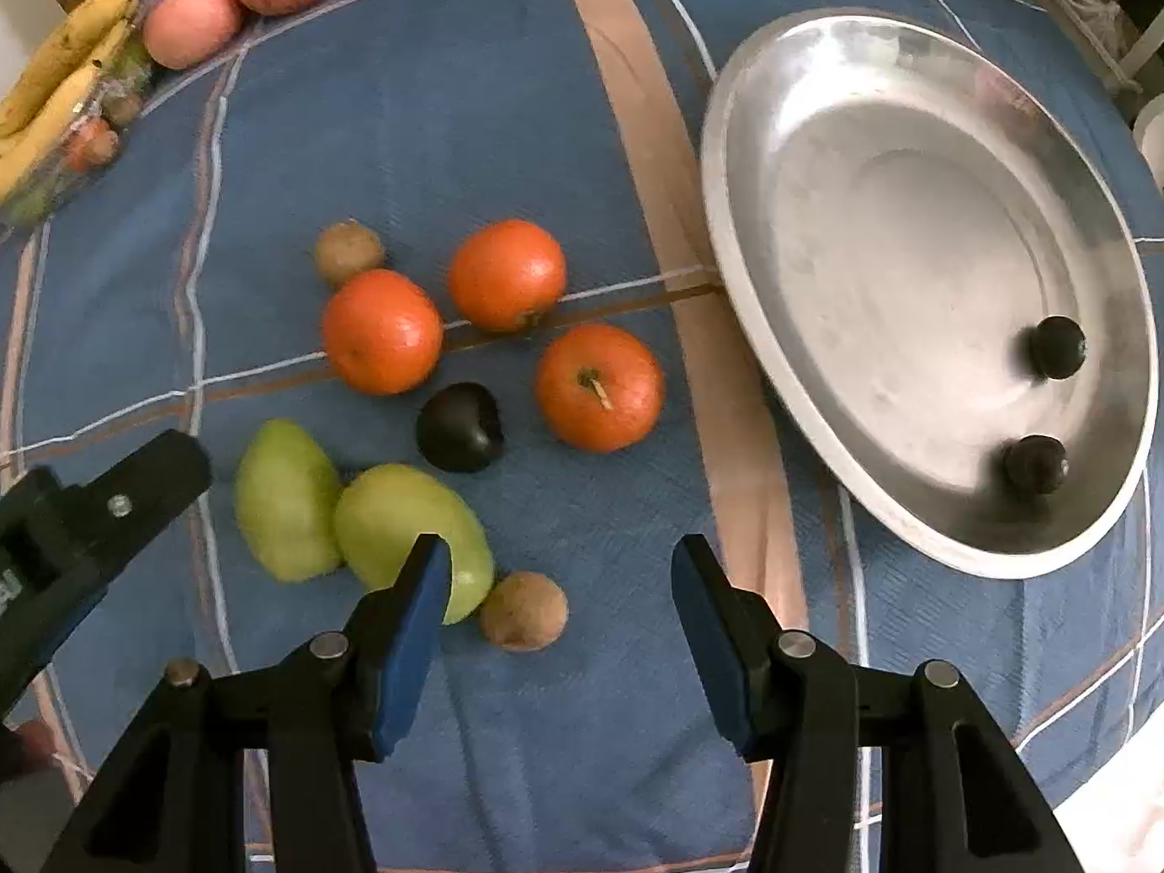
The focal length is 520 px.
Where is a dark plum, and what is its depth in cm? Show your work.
Location: (459, 426)
Edge pixels: (449, 384), (466, 473)
Size in pixels = √((466 - 449)² + (473 - 384)²) = 91 px
True size ≈ 2.7 cm
Depth = focal length × true size / size in pixels = 520 × 2.7 / 91 = 15.4 cm
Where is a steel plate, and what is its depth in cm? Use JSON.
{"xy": [812, 114], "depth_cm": 16.8}
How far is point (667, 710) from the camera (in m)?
0.147
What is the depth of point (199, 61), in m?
0.220
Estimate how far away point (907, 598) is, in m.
0.143
